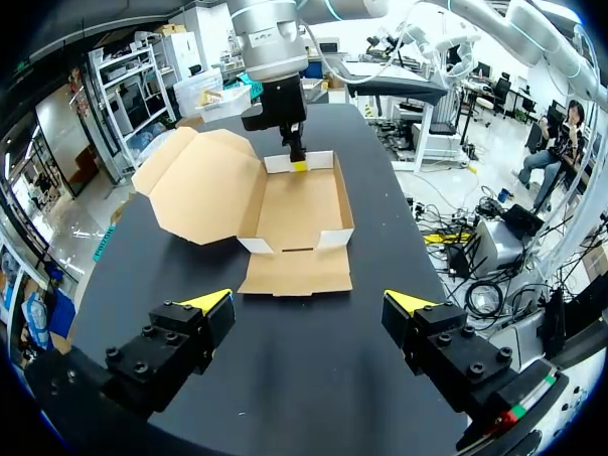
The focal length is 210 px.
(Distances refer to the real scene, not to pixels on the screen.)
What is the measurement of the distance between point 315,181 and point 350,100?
1.182 meters

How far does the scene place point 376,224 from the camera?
30.7 cm

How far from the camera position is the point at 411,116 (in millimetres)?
1679

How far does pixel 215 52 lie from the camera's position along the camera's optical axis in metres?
3.243

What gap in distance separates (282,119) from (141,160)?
1947mm

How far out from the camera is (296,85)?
264 millimetres

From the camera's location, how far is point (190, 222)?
9.67 inches

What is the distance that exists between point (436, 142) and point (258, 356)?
74.86 inches

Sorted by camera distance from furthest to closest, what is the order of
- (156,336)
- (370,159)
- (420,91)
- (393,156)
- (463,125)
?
1. (463,125)
2. (393,156)
3. (420,91)
4. (370,159)
5. (156,336)

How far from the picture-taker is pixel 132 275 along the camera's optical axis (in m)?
0.293

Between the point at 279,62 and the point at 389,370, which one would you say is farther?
the point at 279,62

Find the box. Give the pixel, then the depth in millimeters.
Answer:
[298,208], 346 millimeters

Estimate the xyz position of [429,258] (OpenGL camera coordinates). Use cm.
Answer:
(17.4, -4.4, -25.7)

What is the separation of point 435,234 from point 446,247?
0.177 metres

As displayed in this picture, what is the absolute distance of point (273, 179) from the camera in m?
0.407

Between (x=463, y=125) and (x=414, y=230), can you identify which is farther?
(x=463, y=125)

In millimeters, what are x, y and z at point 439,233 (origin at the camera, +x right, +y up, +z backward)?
(834, -40, -1124)

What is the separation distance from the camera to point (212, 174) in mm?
302
